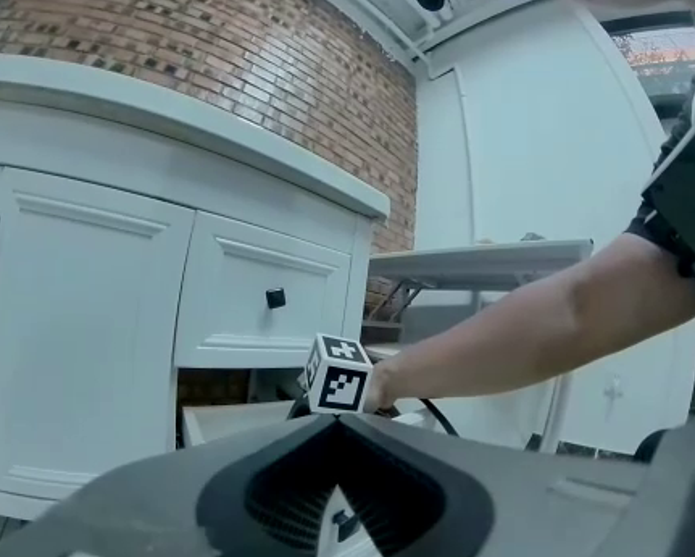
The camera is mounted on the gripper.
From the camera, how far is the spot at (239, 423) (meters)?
0.343
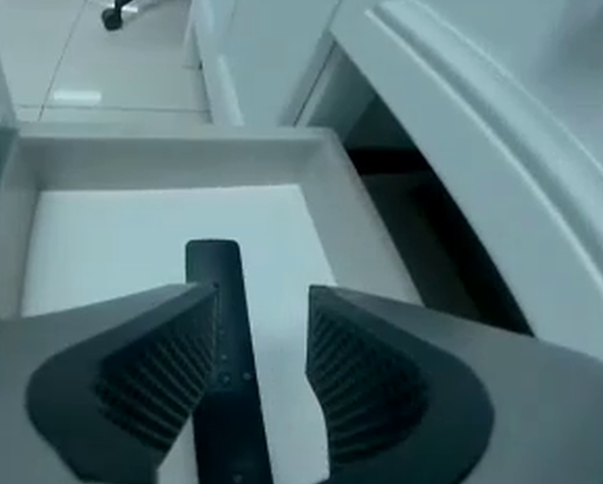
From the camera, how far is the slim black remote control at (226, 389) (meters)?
0.173
